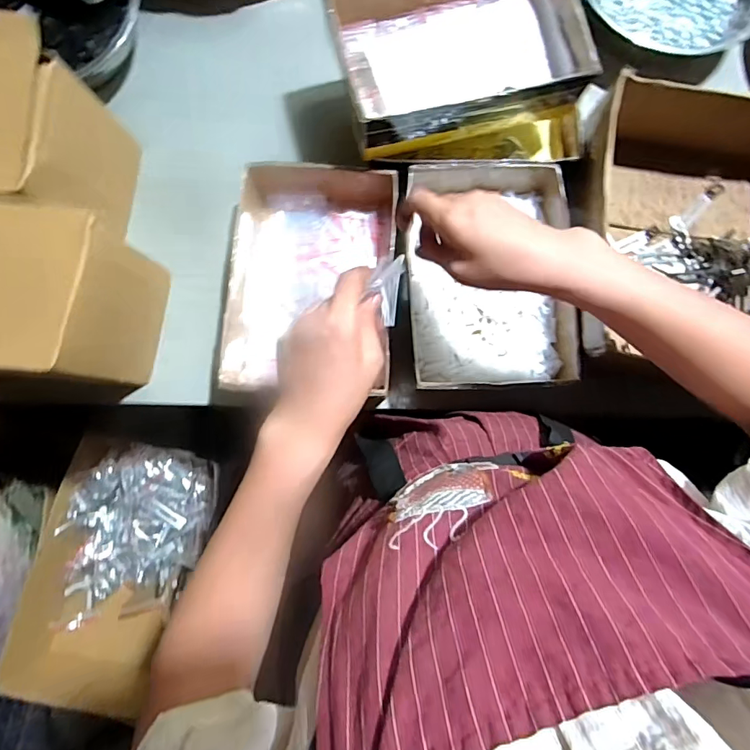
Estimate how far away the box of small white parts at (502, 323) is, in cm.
53.3
